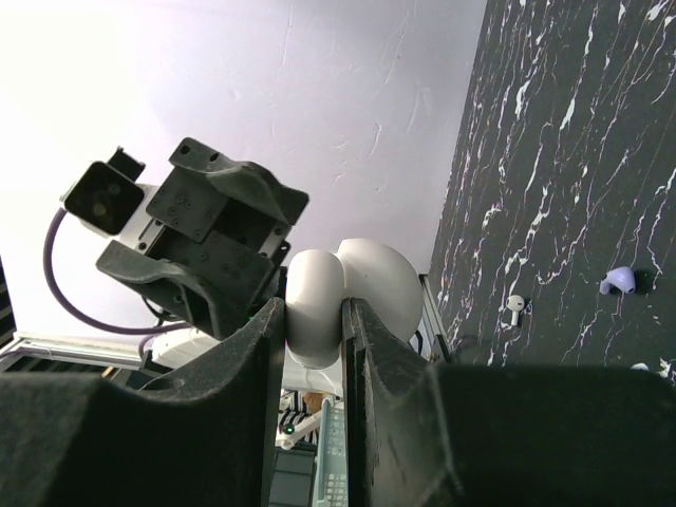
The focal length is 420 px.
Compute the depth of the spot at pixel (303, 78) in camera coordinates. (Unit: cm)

74.1

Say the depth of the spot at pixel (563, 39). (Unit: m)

0.388

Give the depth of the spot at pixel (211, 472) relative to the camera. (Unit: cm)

6.1

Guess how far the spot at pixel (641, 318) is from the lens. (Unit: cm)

24.7

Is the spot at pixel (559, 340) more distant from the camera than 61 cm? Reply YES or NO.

NO.

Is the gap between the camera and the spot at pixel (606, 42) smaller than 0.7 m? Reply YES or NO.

YES.

